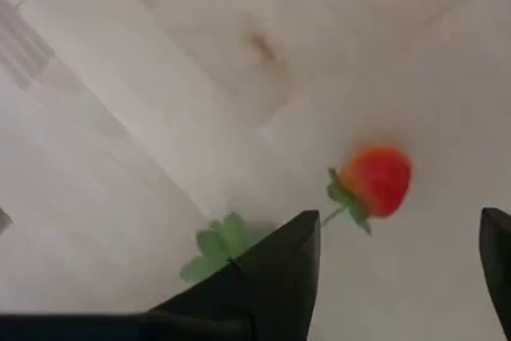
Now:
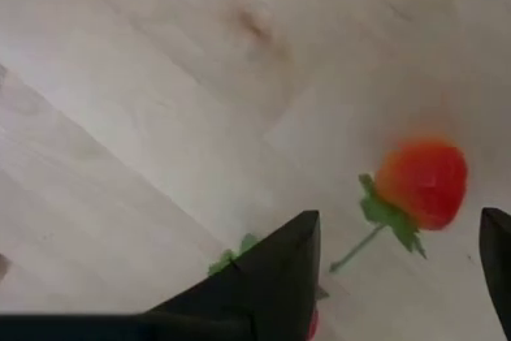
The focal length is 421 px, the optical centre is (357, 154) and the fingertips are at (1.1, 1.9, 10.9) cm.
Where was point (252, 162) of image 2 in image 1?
[244, 150]
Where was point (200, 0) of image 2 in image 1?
[225, 22]
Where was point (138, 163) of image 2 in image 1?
[150, 143]
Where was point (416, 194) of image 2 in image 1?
[371, 188]
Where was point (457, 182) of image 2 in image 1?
[403, 182]
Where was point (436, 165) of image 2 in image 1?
[389, 167]
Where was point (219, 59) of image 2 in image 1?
[231, 68]
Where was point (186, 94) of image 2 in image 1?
[201, 91]
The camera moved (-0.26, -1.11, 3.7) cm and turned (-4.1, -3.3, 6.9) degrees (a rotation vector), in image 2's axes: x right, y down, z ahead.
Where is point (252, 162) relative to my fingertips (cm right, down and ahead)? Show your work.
Match in image 1: (244, 150)
Lens distortion: small
With the camera's turn undone = (244, 150) rotated by (4.1, 3.3, -6.9) degrees = (268, 132)
Shift in y = 132 − 162 = -30 px
Pixels from centre = 132 − 154 = -22 px
Depth = (focal length × move down − pixels from centre × move ahead) / shift = (421 × (-1.11) − (-22) × 3.7) / (-30) = (-467.31 − (-81.4)) / (-30) = -385.91 / (-30) = 12.9 cm
Right of the camera = (x − centre x) × depth / focal length = (252 − 357) × 12.9 / 421 = -3.2 cm
Down from the camera = (y − centre y) × depth / focal length = (162 − 154) × 12.9 / 421 = 0.2 cm
Offset = (right, down, depth) − fingertips = (-3.2, 0.2, 12.9) − (1.1, 1.9, 10.9) = (-4.3, -1.7, 2.0) cm
If I closed now, would that point be between the fingertips? no
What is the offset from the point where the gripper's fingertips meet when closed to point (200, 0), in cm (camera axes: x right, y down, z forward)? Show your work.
Match in image 1: (225, 22)
Lens distortion: small
With the camera's turn undone = (225, 22) rotated by (4.1, 3.3, -6.9) degrees = (232, 6)
Shift in x = 232 − 200 = 32 px
Pixels from centre = 232 − 357 = -125 px
Depth = (focal length × move right − pixels from centre × move ahead) / shift = (421 × (-0.26) − (-125) × 3.7) / 32 = (-109.46 − (-462.5)) / 32 = 353.04 / 32 = 11.0 cm
Right of the camera = (x − centre x) × depth / focal length = (200 − 357) × 11.0 / 421 = -4.1 cm
Down from the camera = (y − centre y) × depth / focal length = (0 − 154) × 11.0 / 421 = -4.0 cm
Offset = (right, down, depth) − fingertips = (-4.1, -4.0, 11.0) − (1.1, 1.9, 10.9) = (-5.2, -5.9, 0.1) cm
If I closed now, would that point be between the fingertips? no
